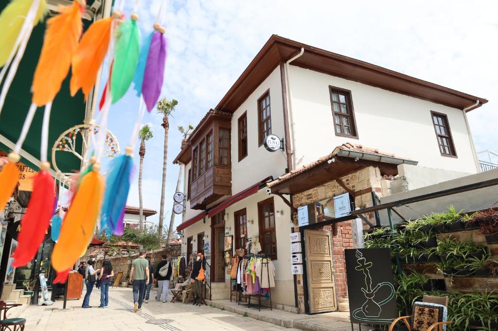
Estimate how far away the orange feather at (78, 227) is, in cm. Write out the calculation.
Edges: (97, 170), (64, 271)
Real size ≈ 35.7 cm
Apparent size = sqrt((97 - 64)^2 + (271 - 170)^2) = 106 px
Focal length ≈ 320 px
Distance from the camera = focal length * real size / apparent size = 320 * 35.7 / 106 = 107.8 cm
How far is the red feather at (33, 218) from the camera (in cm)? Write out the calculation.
Edges: (48, 171), (21, 267)
Real size ≈ 33.6 cm
Apparent size = sqrt((48 - 21)^2 + (267 - 171)^2) = 100 px
Distance from the camera = focal length * real size / apparent size = 320 * 33.6 / 100 = 107.5 cm
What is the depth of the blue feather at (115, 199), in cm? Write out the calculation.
Edges: (122, 154), (109, 235)
Real size ≈ 31.6 cm
Apparent size = sqrt((122 - 109)^2 + (235 - 154)^2) = 82 px
Distance from the camera = focal length * real size / apparent size = 320 * 31.6 / 82 = 123.3 cm
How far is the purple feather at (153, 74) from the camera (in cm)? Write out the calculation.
Edges: (162, 27), (148, 111)
Real size ≈ 34.5 cm
Apparent size = sqrt((162 - 148)^2 + (111 - 27)^2) = 85 px
Distance from the camera = focal length * real size / apparent size = 320 * 34.5 / 85 = 129.9 cm
